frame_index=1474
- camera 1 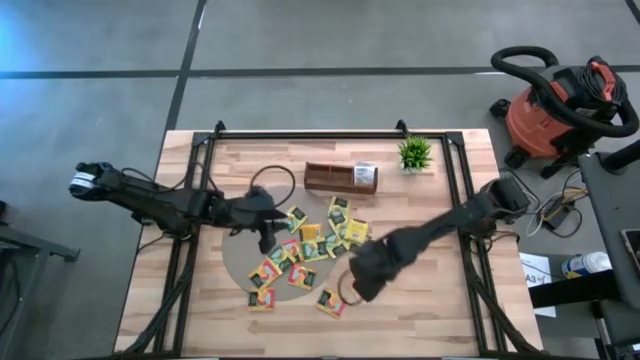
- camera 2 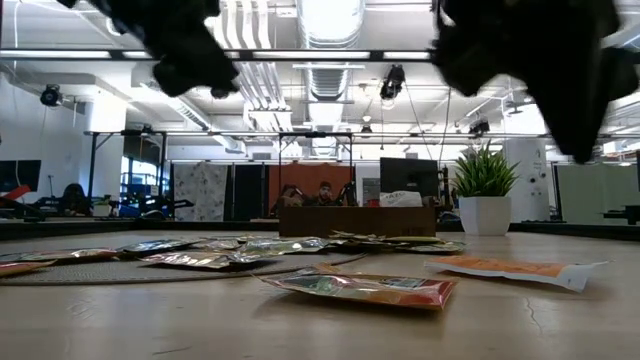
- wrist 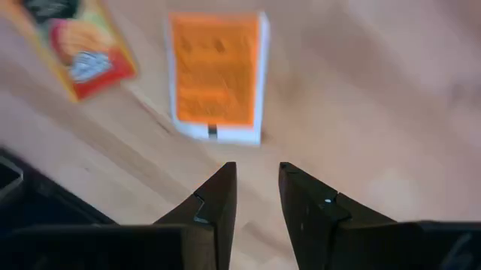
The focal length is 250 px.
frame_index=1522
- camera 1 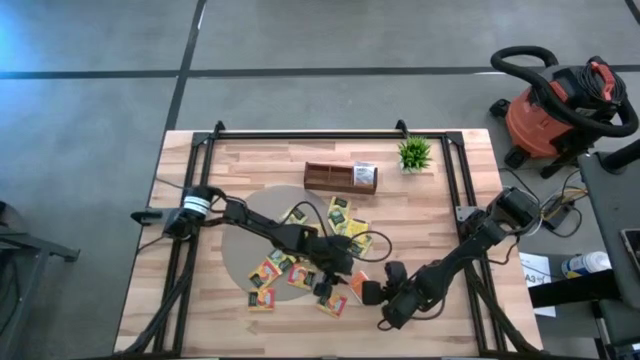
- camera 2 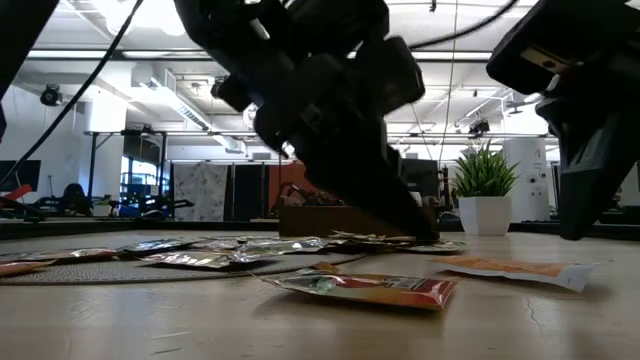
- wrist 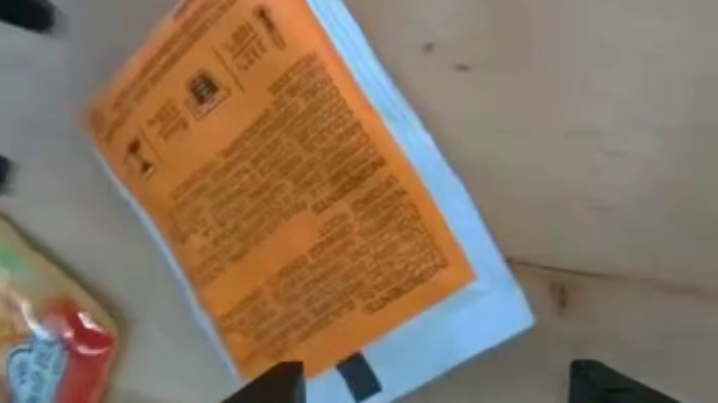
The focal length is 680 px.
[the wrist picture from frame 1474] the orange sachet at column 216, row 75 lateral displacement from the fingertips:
left 25 mm
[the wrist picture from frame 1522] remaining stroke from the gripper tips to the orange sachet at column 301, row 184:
20 mm
